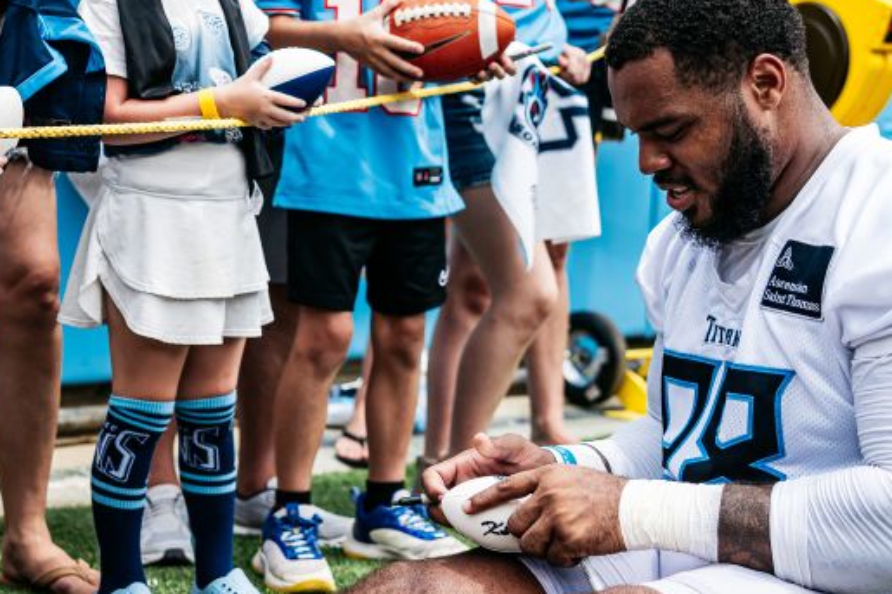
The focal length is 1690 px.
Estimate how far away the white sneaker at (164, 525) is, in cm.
409.0
